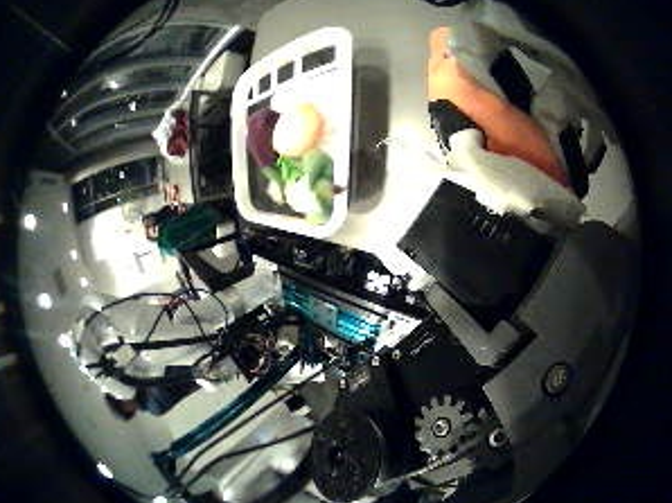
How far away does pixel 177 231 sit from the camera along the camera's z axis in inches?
54.10

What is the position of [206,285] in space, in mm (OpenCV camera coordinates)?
(-531, 139, 578)

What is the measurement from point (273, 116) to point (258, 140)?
62 mm

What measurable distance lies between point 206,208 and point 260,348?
1.91 meters

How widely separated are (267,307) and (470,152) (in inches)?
26.39

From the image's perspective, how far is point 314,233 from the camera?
0.29m

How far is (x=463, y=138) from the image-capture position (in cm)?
21.0

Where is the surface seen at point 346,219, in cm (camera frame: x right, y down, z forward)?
(2.4, -7.4, 39.1)

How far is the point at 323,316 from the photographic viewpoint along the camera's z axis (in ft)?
1.47

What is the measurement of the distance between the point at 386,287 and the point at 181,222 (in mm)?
2106

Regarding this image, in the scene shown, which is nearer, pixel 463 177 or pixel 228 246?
pixel 463 177

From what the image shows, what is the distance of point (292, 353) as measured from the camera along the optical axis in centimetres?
64.0

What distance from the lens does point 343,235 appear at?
16.06 inches

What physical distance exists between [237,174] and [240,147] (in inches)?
2.75

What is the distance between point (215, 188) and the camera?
1.96 metres

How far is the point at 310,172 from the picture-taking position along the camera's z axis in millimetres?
229

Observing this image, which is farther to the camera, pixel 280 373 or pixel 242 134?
pixel 280 373

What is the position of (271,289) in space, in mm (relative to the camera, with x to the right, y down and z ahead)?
(-202, 121, 507)

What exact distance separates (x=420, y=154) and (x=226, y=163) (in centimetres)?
217.9

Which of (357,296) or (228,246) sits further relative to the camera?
(228,246)

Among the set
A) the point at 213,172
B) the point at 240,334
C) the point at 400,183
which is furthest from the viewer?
the point at 213,172

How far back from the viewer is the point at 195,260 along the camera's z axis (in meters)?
0.82

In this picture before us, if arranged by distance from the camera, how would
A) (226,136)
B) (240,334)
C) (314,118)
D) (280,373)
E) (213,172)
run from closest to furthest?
(314,118) → (240,334) → (280,373) → (226,136) → (213,172)
